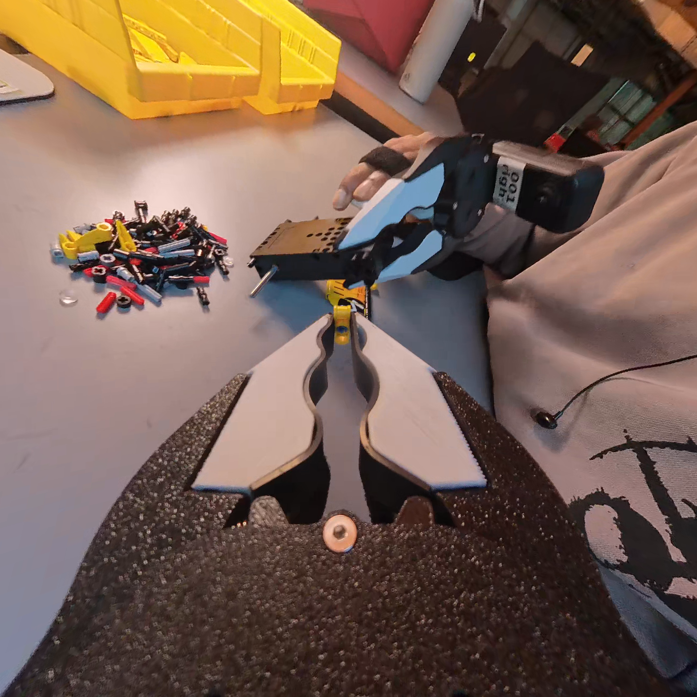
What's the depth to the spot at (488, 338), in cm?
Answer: The spot at (488, 338) sits about 34 centimeters away.
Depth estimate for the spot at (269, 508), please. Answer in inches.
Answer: 2 inches, roughly.
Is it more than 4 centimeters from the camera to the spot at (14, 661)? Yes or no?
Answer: Yes
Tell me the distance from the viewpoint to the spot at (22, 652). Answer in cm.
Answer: The camera is 10 centimeters from the spot at (22, 652).
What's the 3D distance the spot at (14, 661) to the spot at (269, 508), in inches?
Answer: The distance is about 5 inches.
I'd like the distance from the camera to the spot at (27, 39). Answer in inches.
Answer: Depth: 11 inches.
